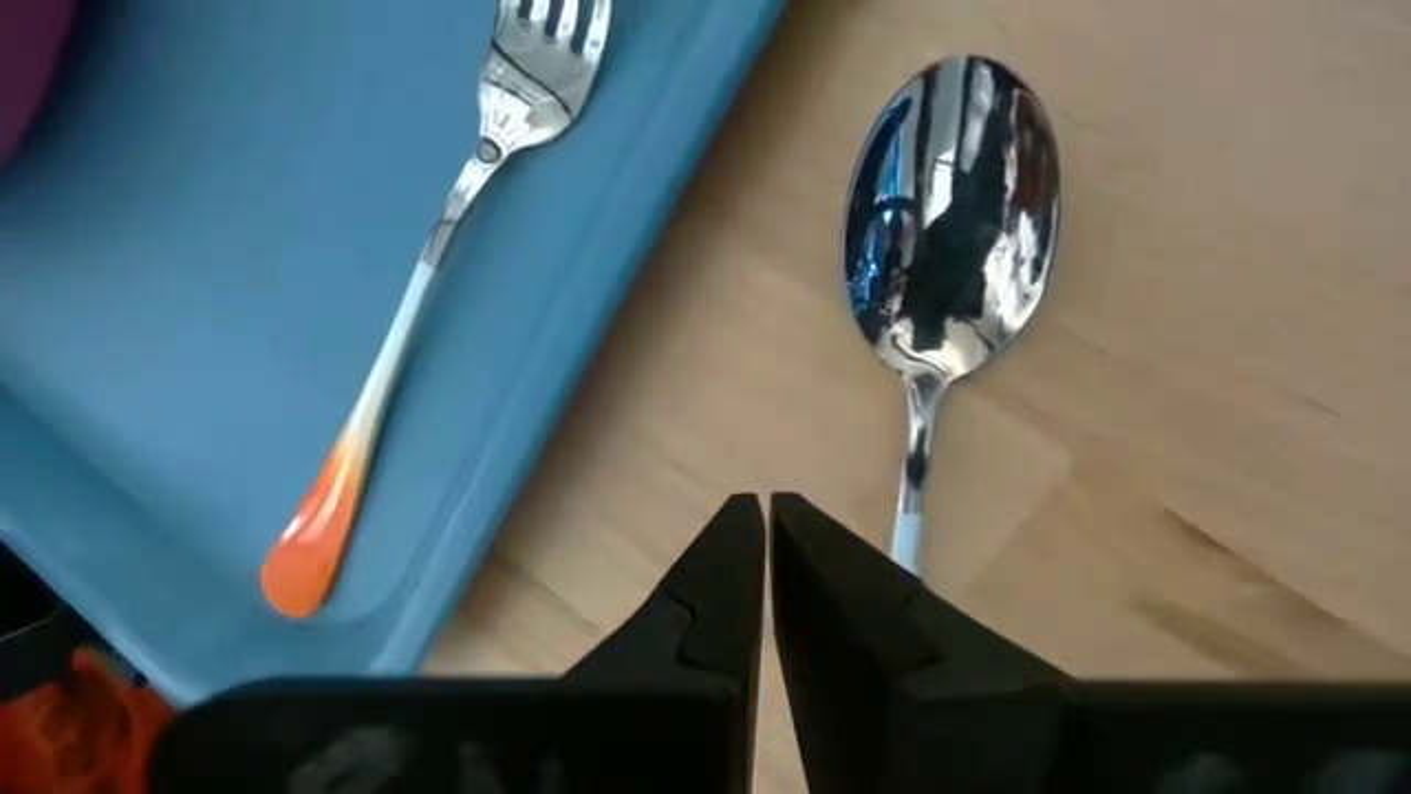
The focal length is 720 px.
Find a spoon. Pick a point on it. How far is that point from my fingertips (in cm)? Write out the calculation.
Where the fingertips would meet: at (773, 521), depth ≈ 10.9 cm
Spoon: at (951, 164), depth ≈ 11.5 cm
Ahead = object depth - fingertip depth = 11.5 - 10.9 = 0.6 cm
Right of the fingertips ≈ 2.9 cm
Down from the fingertips ≈ -5.6 cm
Distance = √(ahead² + right² + down²) = √(0.6² + 2.9² + (-5.6)²) = 6.3 cm
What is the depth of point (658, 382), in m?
0.156
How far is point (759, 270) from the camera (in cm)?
14.4
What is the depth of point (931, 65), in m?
0.127
